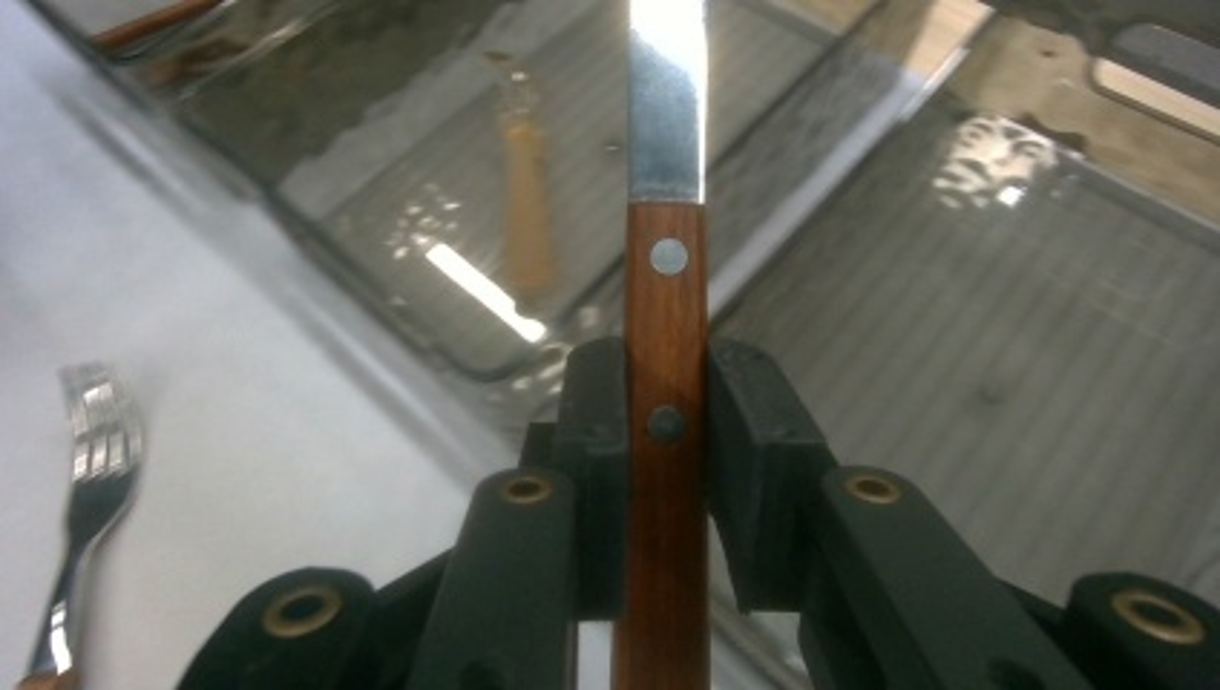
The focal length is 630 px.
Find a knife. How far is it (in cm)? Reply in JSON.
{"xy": [666, 217], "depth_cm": 9.2}
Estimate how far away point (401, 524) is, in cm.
21.7
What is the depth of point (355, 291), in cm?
25.8
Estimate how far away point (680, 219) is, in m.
0.092
